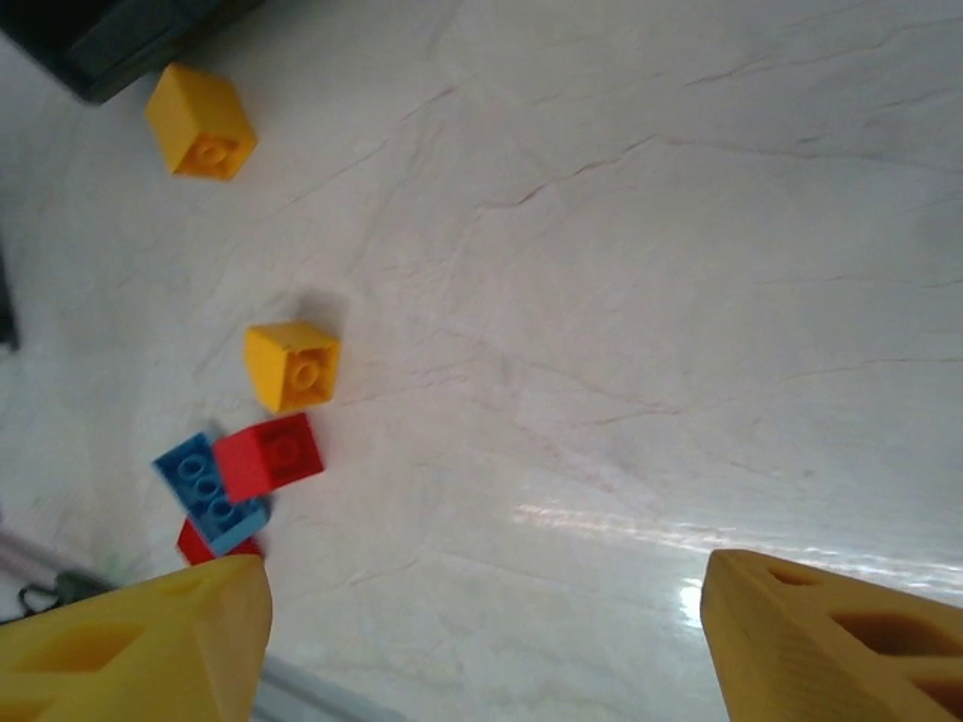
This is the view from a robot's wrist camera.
Operator: How deep is the blue brick relative to the fingertips, in the gripper's pointing direction? (in millimetres)
Robot: 203 millimeters.
Operator: In which direction and by how much should the end effector translate sideways to align with the blue brick? (in millimetres)
Robot: 163 millimeters to the left.
